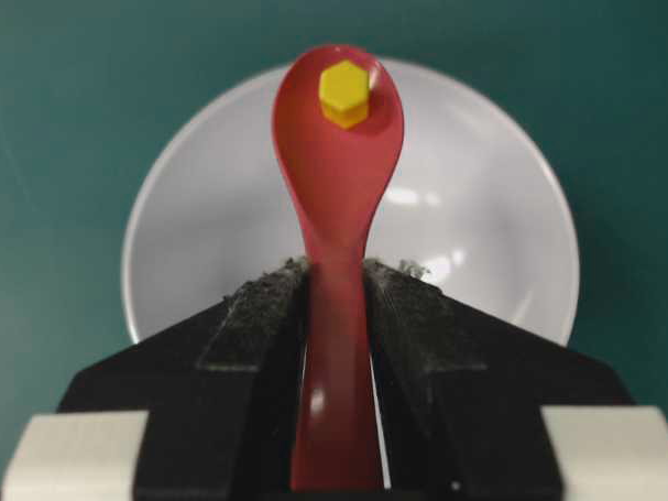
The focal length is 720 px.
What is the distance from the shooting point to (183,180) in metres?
0.27

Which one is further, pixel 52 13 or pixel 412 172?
pixel 52 13

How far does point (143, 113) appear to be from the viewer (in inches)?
14.14

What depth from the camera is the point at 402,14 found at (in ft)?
1.22

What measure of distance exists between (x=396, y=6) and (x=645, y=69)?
12.7 cm

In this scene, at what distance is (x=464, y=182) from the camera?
296 millimetres

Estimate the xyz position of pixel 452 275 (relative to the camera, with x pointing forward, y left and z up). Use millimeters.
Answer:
(295, -49, -10)

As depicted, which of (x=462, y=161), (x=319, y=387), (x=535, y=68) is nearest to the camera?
(x=319, y=387)

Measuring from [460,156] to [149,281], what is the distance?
0.13 m

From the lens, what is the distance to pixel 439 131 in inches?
11.46

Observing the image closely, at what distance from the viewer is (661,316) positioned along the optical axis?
295mm

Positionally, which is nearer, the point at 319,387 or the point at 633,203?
the point at 319,387

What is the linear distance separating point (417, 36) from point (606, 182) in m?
0.12

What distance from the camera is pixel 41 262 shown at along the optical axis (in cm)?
32.9

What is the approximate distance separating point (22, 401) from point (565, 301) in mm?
225

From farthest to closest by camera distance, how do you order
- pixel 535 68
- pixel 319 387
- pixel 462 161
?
pixel 535 68
pixel 462 161
pixel 319 387

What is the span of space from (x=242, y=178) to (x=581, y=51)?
18.3 centimetres

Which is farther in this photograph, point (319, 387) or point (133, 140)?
point (133, 140)

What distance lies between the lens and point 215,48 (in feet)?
1.22

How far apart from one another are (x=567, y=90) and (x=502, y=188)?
0.303ft

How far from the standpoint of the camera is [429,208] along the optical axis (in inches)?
12.35

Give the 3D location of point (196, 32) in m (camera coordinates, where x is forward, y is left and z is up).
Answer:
(0.378, 0.073, 0.115)

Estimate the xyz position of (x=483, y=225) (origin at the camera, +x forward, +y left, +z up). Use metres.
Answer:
(0.291, -0.061, 0.010)
